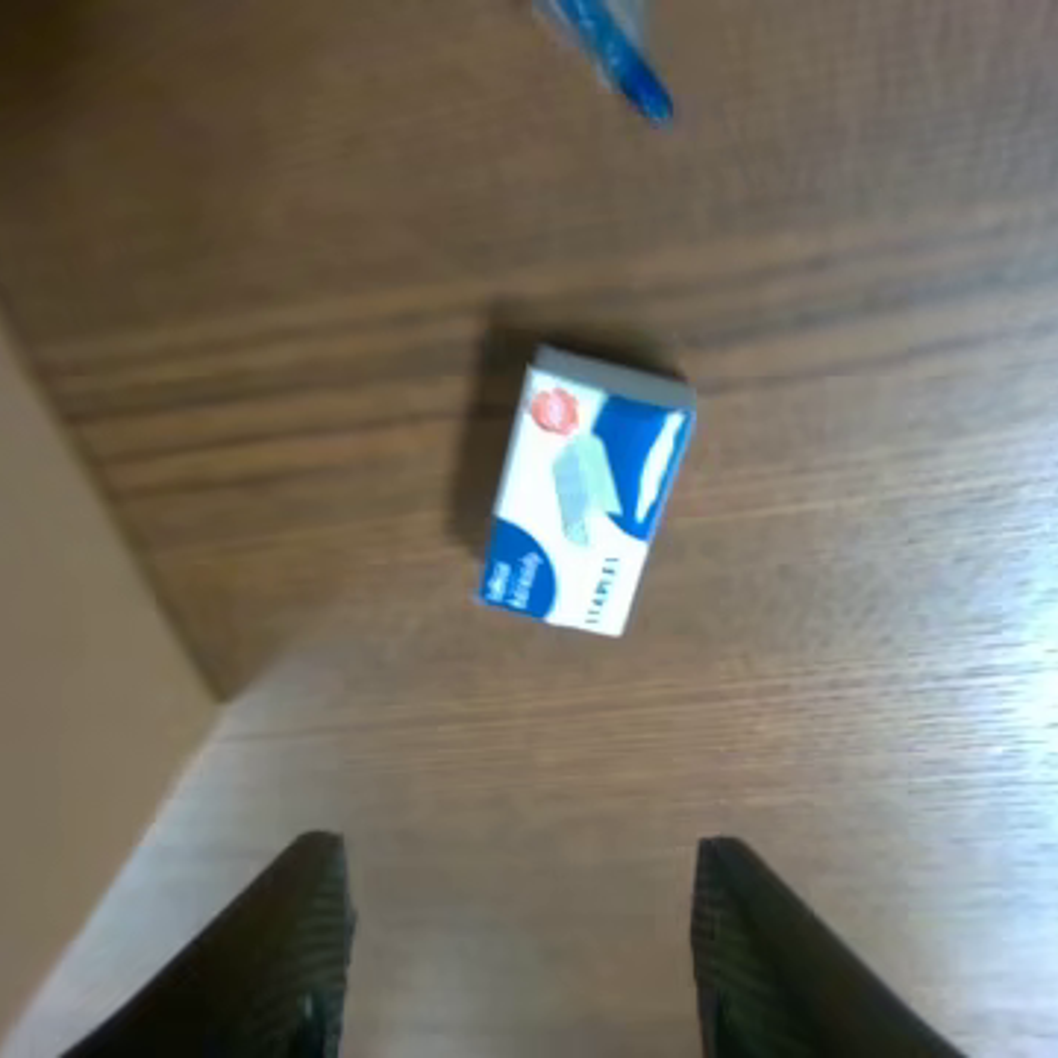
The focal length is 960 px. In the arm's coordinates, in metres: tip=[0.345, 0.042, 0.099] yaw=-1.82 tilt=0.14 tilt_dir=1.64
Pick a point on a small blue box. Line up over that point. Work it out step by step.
Small blue box: at (606, 415)
Going straight down, the gripper lands at: (590, 491)
Error right in the picture ≈ 0.002 m
Error up in the picture ≈ 0.015 m
Picture right, in the arm's axes = (cos(yaw), sin(yaw)) = (cos(-1.82), sin(-1.82)) = (-0.247, -0.969)
Picture up, in the arm's axes = (-sin(yaw), cos(yaw)) = (0.969, -0.247)
Move = error right * picture right + error up * picture up = 0.002 * (-0.247, -0.969) + 0.015 * (0.969, -0.247) = (0.014, -0.006) m
Target = tip + move = (0.345, 0.042) + (0.014, -0.006) = (0.359, 0.036) m
Length of the move = sqrt(0.014^2 + (-0.006)^2) = 0.015 m
Already lined up (within 0.02 m)? 0.015 < 0.02, so yes
